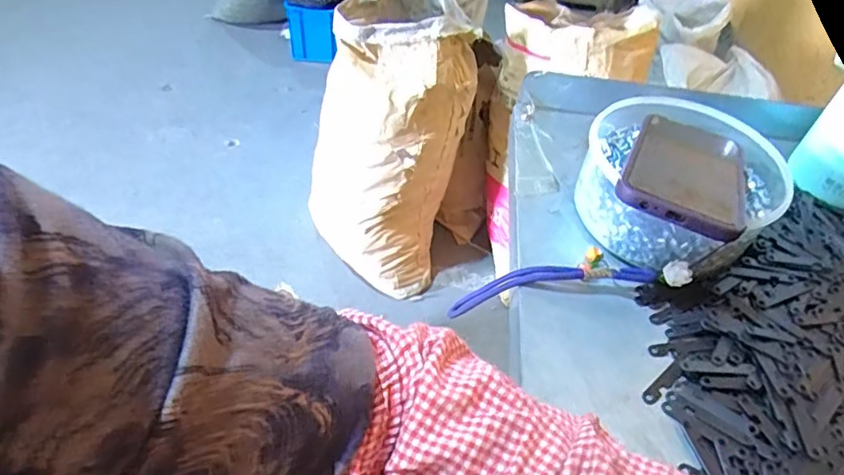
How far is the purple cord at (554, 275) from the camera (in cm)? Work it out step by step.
Opposite edges: (447, 312), (659, 275)
Actual span parallel to the image plane ≈ 16.0 cm
Span in the image = √((659 - 447)² + (312 - 275)²) = 215 px
Focal length ≈ 560 px
Depth = focal length · actual span / span in the image = 560 · 16.0 / 215 = 41.7 cm
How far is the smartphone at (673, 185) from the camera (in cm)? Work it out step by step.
Opposite edges: (620, 176), (746, 226)
Actual span parallel to the image plane ≈ 10.1 cm
Span in the image = √((746 - 620)² + (226 - 176)²) = 136 px
Depth = focal length · actual span / span in the image = 560 · 10.1 / 136 = 41.6 cm
